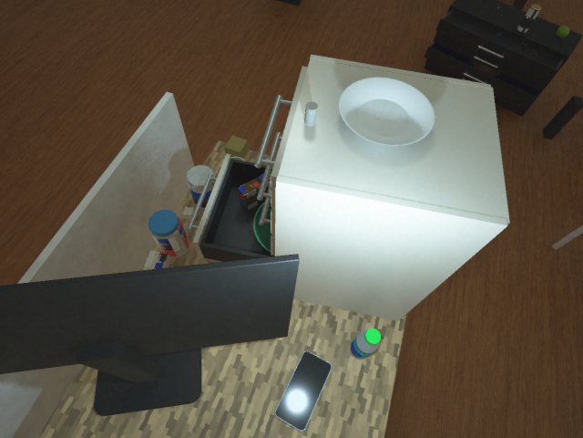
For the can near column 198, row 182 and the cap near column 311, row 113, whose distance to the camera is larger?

the can

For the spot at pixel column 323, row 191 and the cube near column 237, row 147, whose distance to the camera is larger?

the cube near column 237, row 147

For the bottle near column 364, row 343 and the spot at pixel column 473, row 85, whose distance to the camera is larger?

the bottle near column 364, row 343

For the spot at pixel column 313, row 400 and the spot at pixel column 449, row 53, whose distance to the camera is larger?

the spot at pixel column 449, row 53

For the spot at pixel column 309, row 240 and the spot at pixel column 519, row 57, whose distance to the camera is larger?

the spot at pixel column 519, row 57

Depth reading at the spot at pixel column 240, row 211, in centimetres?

88.6 cm

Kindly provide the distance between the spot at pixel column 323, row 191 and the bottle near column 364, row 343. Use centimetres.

39.9 cm

